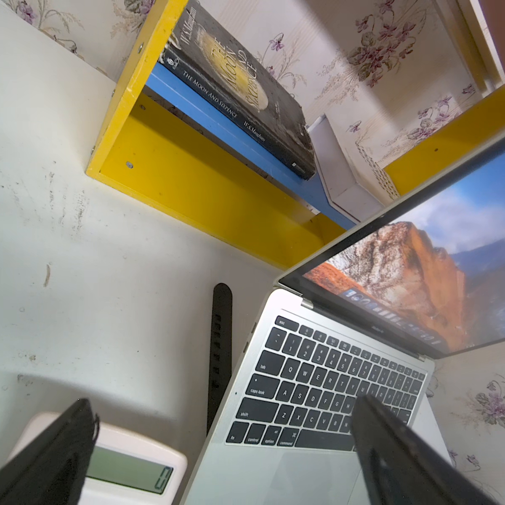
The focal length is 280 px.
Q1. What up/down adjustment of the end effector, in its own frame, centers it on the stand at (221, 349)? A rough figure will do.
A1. Shift 6 inches down.

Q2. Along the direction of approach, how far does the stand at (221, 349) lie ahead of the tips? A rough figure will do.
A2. That'd be 7 inches.

